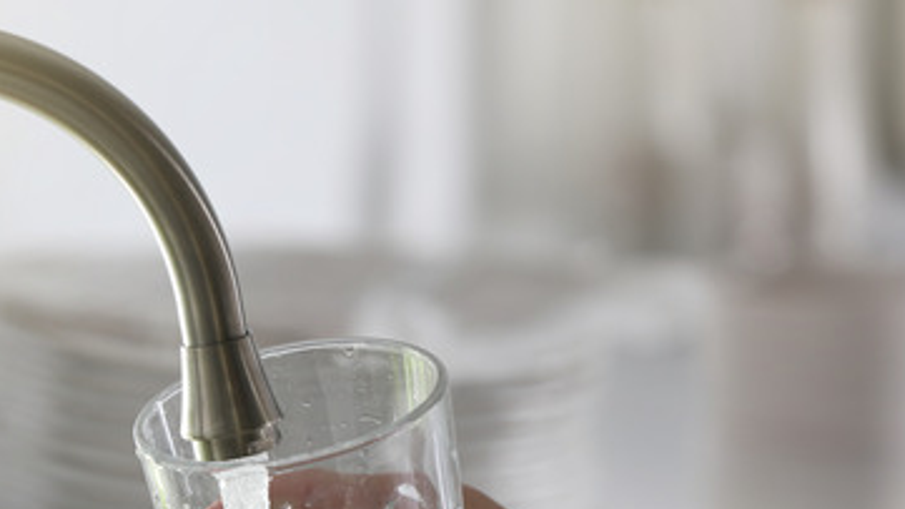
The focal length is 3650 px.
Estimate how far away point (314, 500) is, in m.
0.932
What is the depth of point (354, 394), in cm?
98.6
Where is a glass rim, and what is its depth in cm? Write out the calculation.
Pixel: (324, 450)
Edges: (134, 445), (447, 372)
Span in pixels = sqrt((447 - 134)^2 + (445 - 372)^2) = 321 px
Actual span: about 8.3 cm
Depth = focal length * actual span / span in pixels = 3650 * 8.3 / 321 = 94.4 cm
